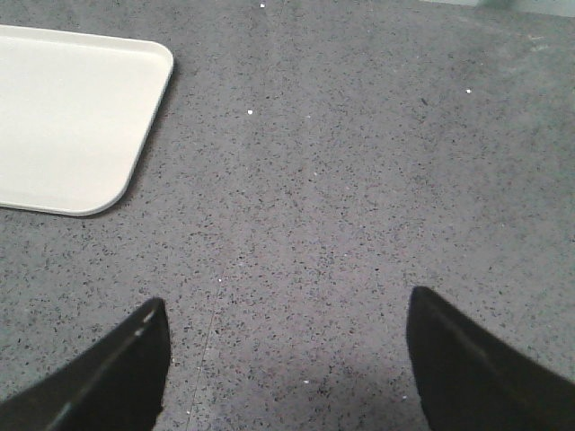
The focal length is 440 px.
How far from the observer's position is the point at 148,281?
33.4cm

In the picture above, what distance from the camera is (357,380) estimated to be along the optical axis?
11.85 inches

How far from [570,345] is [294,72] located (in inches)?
13.74

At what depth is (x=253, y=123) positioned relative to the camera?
43.1cm

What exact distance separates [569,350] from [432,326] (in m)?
0.29

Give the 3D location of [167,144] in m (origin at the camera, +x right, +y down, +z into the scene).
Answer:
(-0.109, -0.057, 0.411)

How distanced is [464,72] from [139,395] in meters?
0.49

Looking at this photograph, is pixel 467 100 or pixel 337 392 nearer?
pixel 337 392

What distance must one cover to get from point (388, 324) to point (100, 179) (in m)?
0.27

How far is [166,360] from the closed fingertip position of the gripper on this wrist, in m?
0.03

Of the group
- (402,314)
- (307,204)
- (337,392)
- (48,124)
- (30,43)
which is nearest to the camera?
(337,392)

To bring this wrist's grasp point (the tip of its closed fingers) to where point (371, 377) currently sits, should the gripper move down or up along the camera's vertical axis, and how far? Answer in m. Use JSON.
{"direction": "down", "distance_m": 0.085}

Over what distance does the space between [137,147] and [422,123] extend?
274 millimetres

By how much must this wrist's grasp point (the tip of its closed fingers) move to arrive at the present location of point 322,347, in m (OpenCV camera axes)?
(0.024, 0.069, 0.195)

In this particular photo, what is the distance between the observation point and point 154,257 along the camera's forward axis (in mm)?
346

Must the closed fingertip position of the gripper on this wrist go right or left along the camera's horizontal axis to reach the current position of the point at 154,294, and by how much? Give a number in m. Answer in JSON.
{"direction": "left", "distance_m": 0.100}

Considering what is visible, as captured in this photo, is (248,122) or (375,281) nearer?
(375,281)

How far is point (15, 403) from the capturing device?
70 mm

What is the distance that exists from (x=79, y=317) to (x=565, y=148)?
0.45 metres

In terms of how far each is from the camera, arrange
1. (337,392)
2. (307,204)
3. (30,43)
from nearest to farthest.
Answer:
(337,392) < (307,204) < (30,43)

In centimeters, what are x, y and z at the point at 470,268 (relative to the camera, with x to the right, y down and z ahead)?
(14.7, 5.0, 35.3)

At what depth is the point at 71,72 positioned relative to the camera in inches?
18.05

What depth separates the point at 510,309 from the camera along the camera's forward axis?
335 mm

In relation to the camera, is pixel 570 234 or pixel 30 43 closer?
pixel 570 234

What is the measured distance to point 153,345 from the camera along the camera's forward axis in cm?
9.8

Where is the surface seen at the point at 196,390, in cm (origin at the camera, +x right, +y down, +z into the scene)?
(-5.8, 12.2, 29.3)

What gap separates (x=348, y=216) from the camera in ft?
1.23
